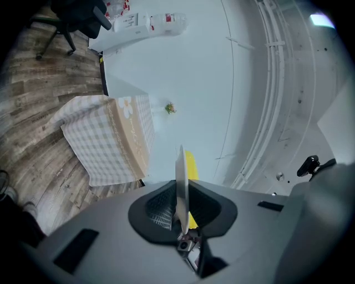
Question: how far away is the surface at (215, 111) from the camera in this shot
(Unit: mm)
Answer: Roughly 1112 millimetres from the viewpoint.

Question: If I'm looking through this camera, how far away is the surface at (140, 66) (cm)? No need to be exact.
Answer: I'd say 83 centimetres.

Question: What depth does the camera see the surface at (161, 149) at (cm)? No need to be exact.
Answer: Looks like 131 centimetres.

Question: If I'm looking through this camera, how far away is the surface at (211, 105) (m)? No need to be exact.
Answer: Approximately 1.07 metres.

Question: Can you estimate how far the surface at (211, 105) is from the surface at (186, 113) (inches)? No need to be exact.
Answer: About 15 inches, straight-line.

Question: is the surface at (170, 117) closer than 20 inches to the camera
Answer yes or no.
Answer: no

